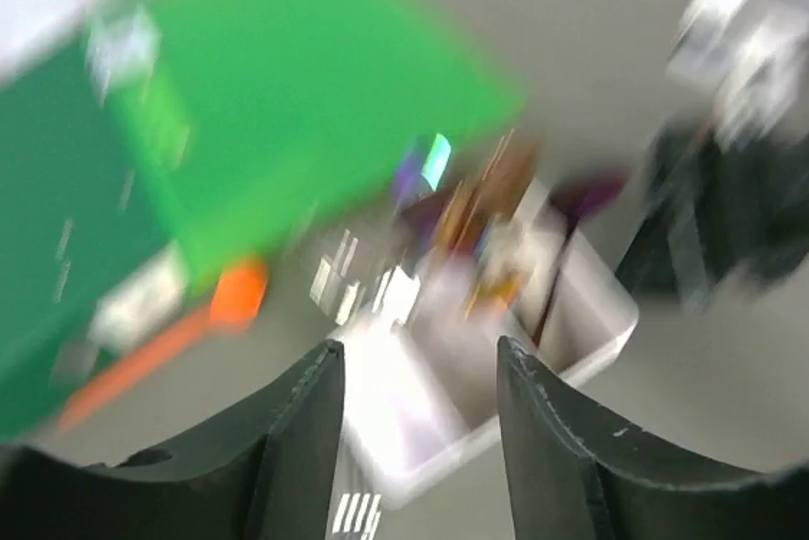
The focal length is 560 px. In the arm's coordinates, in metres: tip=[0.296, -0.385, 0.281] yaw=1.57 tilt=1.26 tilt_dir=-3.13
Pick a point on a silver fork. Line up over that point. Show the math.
Silver fork: pixel (354, 511)
Going straight down, the gripper lands at: (437, 449)
Error right in the picture ≈ -0.057 m
Error up in the picture ≈ -0.041 m
Picture right, in the arm's axes = (cos(yaw), sin(yaw)) = (cos(1.57), sin(1.57)) = (0.001, 1.000)
Picture up, in the arm's axes = (-sin(yaw), cos(yaw)) = (-1.000, 0.001)
Move = error right × picture right + error up × picture up = -0.057 × (0.001, 1.000) + (-0.041) × (-1.000, 0.001) = (0.041, -0.057) m
Target = tip + move = (0.296, -0.385) + (0.041, -0.057) = (0.337, -0.442) m
Length of the move = √(0.041² + (-0.057)²) = 0.070 m
Already lined up (within 0.02 m)? 0.070 ≥ 0.02, so no
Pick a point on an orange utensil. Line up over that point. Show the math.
Orange utensil: pixel (163, 347)
Going straight down, the gripper lands at: (437, 449)
Error right in the picture ≈ -0.207 m
Error up in the picture ≈ 0.074 m
Picture right, in the arm's axes = (cos(yaw), sin(yaw)) = (cos(1.57), sin(1.57)) = (0.001, 1.000)
Picture up, in the arm's axes = (-sin(yaw), cos(yaw)) = (-1.000, 0.001)
Move = error right × picture right + error up × picture up = -0.207 × (0.001, 1.000) + 0.074 × (-1.000, 0.001) = (-0.074, -0.207) m
Target = tip + move = (0.296, -0.385) + (-0.074, -0.207) = (0.222, -0.592) m
Length of the move = √((-0.074)² + (-0.207)²) = 0.220 m
Already lined up (within 0.02 m)? 0.220 ≥ 0.02, so no
